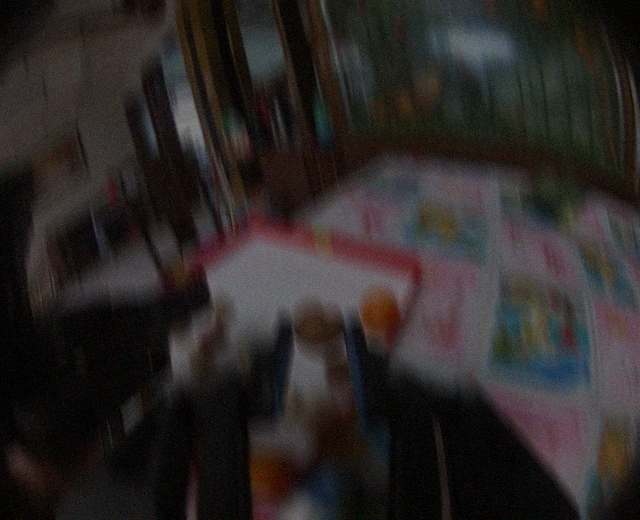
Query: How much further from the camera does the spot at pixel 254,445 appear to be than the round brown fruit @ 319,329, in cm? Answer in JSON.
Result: {"answer_cm": 2.8}
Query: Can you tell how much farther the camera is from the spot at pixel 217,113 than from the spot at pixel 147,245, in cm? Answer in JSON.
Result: {"answer_cm": 74.1}
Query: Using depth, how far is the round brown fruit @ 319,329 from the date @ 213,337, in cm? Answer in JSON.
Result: {"answer_cm": 14.5}
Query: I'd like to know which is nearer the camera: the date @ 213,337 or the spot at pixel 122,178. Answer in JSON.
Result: {"answer": "date @ 213,337"}
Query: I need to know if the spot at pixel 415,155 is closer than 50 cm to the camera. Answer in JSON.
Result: {"answer": false}
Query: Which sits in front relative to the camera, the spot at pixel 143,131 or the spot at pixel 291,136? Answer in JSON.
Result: {"answer": "spot at pixel 291,136"}
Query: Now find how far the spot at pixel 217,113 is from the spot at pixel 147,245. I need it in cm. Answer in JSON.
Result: {"answer_cm": 138.4}
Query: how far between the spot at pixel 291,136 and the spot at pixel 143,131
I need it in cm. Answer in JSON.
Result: {"answer_cm": 355.4}
